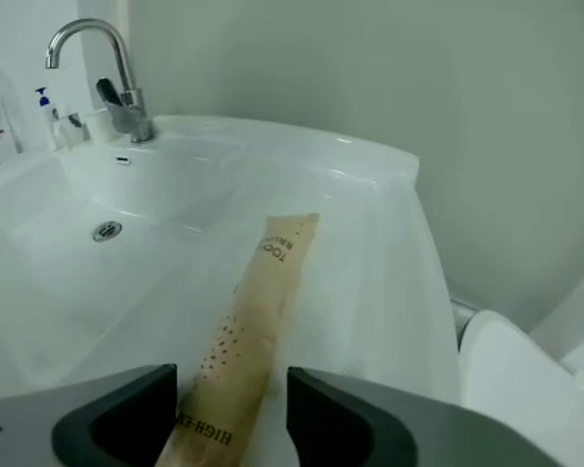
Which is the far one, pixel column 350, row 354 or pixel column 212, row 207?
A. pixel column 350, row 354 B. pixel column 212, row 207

B.

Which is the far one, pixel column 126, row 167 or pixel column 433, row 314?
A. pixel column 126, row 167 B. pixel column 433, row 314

A.

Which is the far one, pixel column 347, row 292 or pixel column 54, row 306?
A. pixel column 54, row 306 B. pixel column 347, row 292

A.

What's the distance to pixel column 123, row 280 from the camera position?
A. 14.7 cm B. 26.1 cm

B.

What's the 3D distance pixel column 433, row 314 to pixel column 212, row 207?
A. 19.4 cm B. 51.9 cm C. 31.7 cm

C.

